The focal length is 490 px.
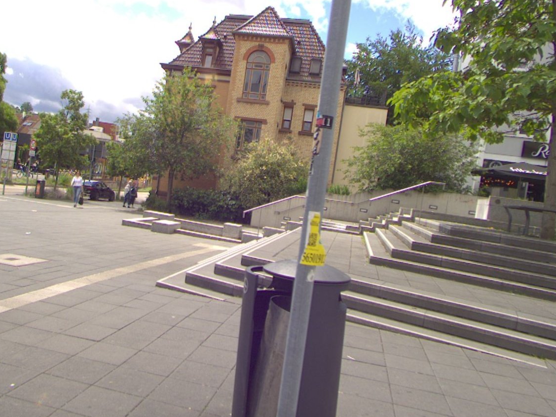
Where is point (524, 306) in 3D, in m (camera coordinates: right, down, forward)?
(3.08, 1.19, 6.78)

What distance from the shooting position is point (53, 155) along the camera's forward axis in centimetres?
2804

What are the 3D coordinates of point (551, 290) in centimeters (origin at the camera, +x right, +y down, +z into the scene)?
(383, 112, 765)

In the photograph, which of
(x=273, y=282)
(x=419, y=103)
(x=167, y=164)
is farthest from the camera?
(x=167, y=164)

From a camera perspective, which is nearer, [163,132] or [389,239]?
[389,239]

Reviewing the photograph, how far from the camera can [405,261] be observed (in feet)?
27.4

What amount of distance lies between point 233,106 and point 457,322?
943 inches

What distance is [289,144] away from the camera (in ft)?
87.9

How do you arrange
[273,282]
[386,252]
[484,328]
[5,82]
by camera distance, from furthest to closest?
[5,82] > [386,252] > [273,282] > [484,328]

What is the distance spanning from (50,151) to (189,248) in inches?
755

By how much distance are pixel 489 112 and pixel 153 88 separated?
1944cm

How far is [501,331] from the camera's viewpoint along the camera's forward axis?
5.84m

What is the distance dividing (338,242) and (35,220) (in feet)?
28.7

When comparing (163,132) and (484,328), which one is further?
(163,132)

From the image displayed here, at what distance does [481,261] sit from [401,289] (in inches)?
98.7

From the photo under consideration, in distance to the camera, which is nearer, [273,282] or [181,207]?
[273,282]

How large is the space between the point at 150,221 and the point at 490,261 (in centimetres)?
1221

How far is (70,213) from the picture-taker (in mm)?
18198

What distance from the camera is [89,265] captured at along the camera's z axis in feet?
24.9

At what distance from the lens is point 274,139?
28313 millimetres

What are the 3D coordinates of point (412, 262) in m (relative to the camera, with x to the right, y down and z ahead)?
(2.13, 0.84, 8.37)

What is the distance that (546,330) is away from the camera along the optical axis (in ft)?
19.3

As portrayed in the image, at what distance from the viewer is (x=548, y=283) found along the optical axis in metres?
7.84
